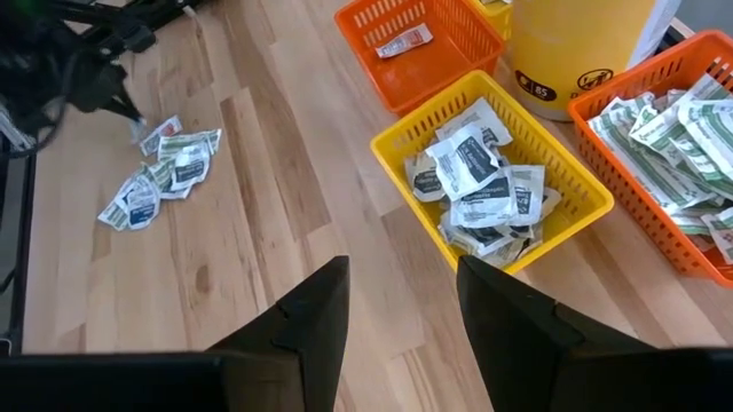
If the small white sachet at (x=466, y=161) had to go to where the orange basket at (x=414, y=74) is, what would the move be in the camera's left/right, up/down and forward/back directions?
Left: 3.1 cm, then up: 10.5 cm, then forward: 10.0 cm.
To be centred horizontally in the shot, must the yellow basket at (x=535, y=149) move to the right or to the left?
Left.
If the gripper moves 8 cm straight forward, do its fingertips overshoot the position level with the yellow basket at (x=535, y=149)?
No.
Answer down or up: on screen, which way is the orange basket at (x=414, y=74) from the yellow basket at (x=535, y=149)?
Up.
